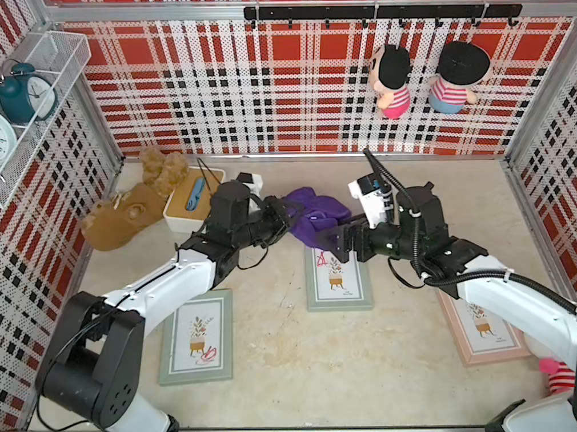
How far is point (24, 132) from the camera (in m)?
0.702
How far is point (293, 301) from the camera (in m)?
0.955
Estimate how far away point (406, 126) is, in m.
1.237
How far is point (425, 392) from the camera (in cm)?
83.7
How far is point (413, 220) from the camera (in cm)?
62.7
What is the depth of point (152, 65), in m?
1.047
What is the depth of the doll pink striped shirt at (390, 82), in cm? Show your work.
Edges: (388, 44), (391, 120)
Actual span ≈ 18.0 cm
Span in pixels = √((391 − 388)² + (120 − 44)²) = 76 px
Focal length ≈ 420 px
Depth = focal length × actual span ÷ span in pixels = 420 × 18.0 ÷ 76 = 99.5 cm
